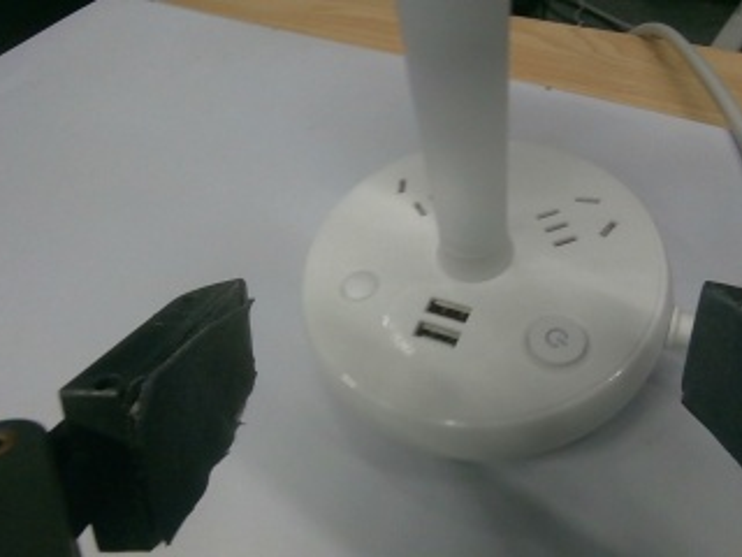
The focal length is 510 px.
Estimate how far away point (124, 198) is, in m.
0.255
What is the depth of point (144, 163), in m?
0.271
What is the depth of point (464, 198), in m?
0.131
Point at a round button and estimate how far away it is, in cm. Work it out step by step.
Position in the image: (555, 335)
Opposite edges: (527, 341), (585, 341)
Apparent size = 585 - 527 = 58 px
Physical size ≈ 1.5 cm
Depth = focal length × physical size / apparent size = 510 × 1.5 / 58 = 13.2 cm
